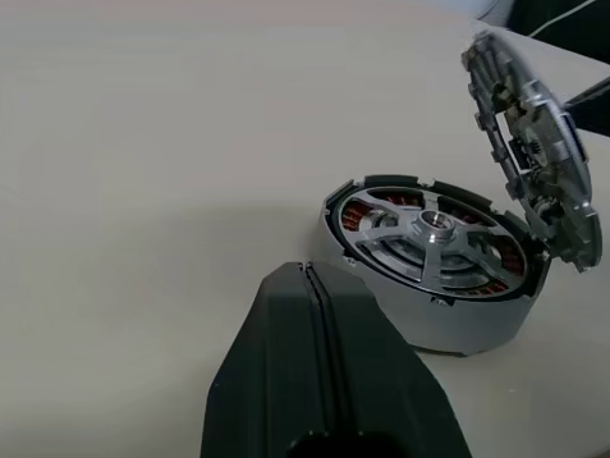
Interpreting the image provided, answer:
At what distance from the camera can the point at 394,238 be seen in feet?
0.67

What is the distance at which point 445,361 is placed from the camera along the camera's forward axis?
19.0 cm

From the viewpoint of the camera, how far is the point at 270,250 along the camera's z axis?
23.0cm

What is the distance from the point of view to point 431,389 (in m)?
0.07

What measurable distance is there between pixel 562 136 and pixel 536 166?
0.02 meters

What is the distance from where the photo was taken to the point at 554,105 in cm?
15.0

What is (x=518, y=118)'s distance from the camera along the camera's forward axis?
6.33 inches

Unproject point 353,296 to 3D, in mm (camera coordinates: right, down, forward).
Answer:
(7, 10, 77)

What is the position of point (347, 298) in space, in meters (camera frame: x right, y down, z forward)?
(0.006, 0.011, 0.076)

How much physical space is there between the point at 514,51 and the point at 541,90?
16 millimetres

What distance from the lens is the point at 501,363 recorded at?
0.641ft

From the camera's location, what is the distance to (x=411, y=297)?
18.1cm

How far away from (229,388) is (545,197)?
0.13 metres

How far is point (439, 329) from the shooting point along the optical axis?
18.4cm

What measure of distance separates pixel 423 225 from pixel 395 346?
0.458 ft

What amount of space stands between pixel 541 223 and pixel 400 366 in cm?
12.9

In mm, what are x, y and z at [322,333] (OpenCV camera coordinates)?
(2, 15, 71)
